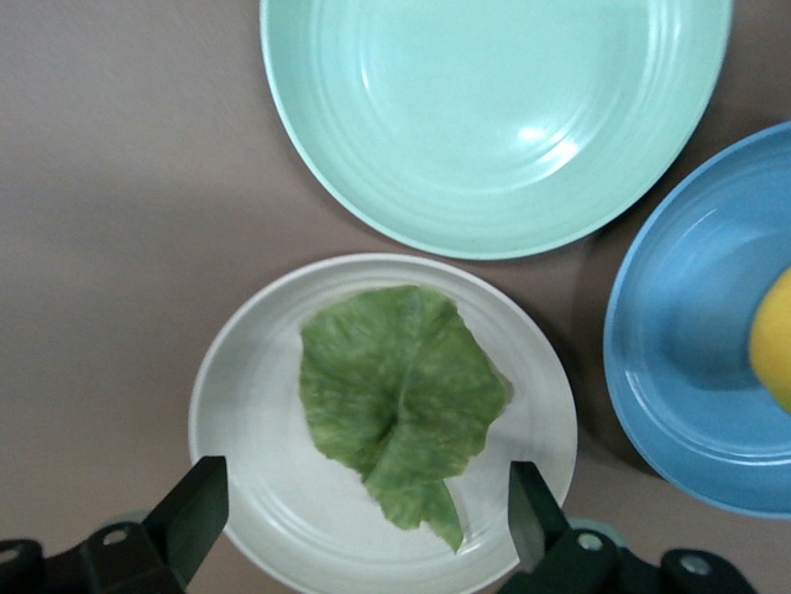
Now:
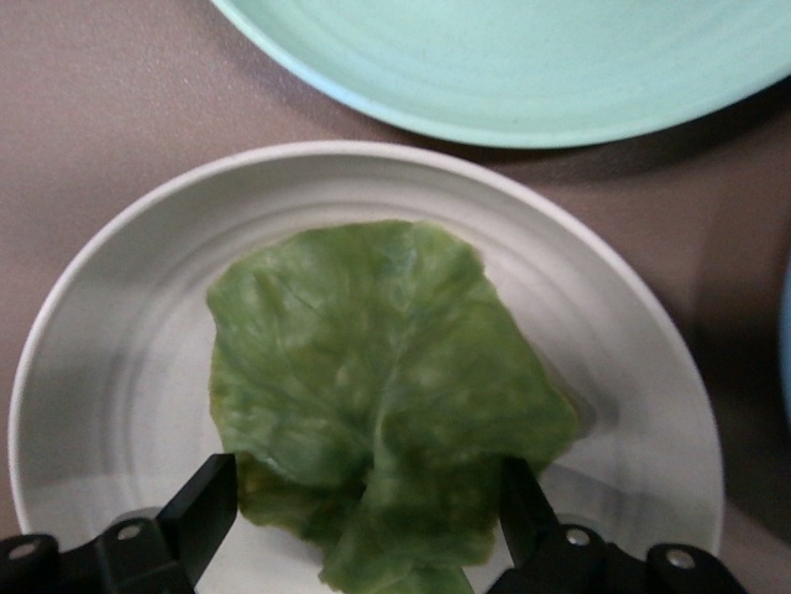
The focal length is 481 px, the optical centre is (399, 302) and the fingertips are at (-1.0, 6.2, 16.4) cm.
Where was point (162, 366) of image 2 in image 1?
[269, 368]
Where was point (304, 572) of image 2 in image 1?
[353, 488]
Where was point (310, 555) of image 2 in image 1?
[357, 477]
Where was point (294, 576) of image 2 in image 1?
[347, 491]
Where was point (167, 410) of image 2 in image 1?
[271, 393]
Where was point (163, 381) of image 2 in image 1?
[270, 377]
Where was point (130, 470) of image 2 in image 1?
[245, 427]
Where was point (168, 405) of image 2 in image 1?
[272, 390]
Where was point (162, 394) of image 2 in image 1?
[268, 384]
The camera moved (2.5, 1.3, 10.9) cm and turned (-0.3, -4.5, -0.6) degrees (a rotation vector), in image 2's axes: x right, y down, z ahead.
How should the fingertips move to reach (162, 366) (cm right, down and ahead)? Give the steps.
Match in image 1: (269, 368)
Lens distortion: small
Without the rotation = (269, 368) rotated by (0.3, 4.5, 0.6) degrees = (308, 363)
Parallax in x = 308 - 162 = 146 px
Pixels from centre = 308 - 399 = -91 px
Depth = (focal length * move right - pixels from centre * move ahead) / parallax = (481 * 2.5 - (-91) * 10.9) / 146 = (1202.5 - (-991.9)) / 146 = 2194.4 / 146 = 15.0 cm
Right of the camera = (x - centre x) * depth / focal length = (162 - 399) * 15.0 / 481 = -7.4 cm
Down from the camera = (y - centre y) * depth / focal length = (366 - 302) * 15.0 / 481 = 2.0 cm
From the fingertips = (right, down, depth) - fingertips = (-7.4, 2.0, 15.0) - (-1.0, 6.2, 16.4) = (-6.4, -4.2, -1.4) cm
If I closed now, would that point be between the fingertips? no
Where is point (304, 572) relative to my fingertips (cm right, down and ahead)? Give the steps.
Match in image 1: (353, 488)
Lens distortion: small
Without the rotation = (353, 488) rotated by (0.3, 4.5, 0.6) degrees = (389, 484)
Parallax in y = 484 - 572 = -88 px
Pixels from centre = 484 - 302 = 182 px
Depth = (focal length * move down - pixels from centre * move ahead) / parallax = (481 * 1.3 - 182 * 10.9) / (-88) = (625.3 - 1983.8) / (-88) = -1358.5 / (-88) = 15.4 cm
Right of the camera = (x - centre x) * depth / focal length = (304 - 399) * 15.4 / 481 = -3.0 cm
Down from the camera = (y - centre y) * depth / focal length = (572 - 302) * 15.4 / 481 = 8.6 cm
From the fingertips = (right, down, depth) - fingertips = (-3.0, 8.6, 15.4) - (-1.0, 6.2, 16.4) = (-2.0, 2.4, -1.0) cm
If I closed now, would that point be between the fingertips? no
